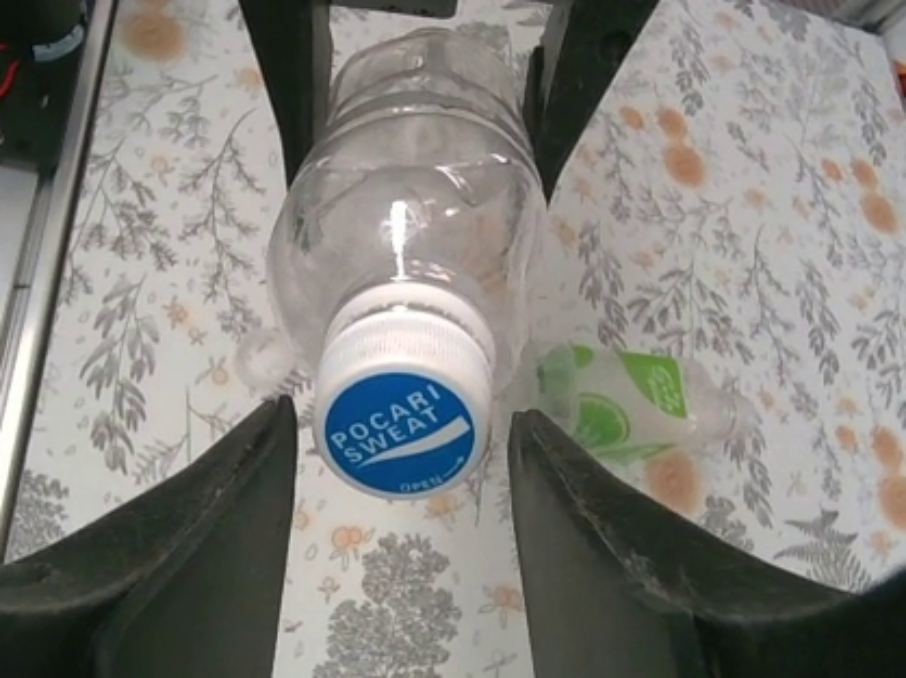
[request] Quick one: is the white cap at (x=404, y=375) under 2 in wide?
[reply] Yes.
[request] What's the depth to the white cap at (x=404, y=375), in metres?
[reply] 0.13 m.
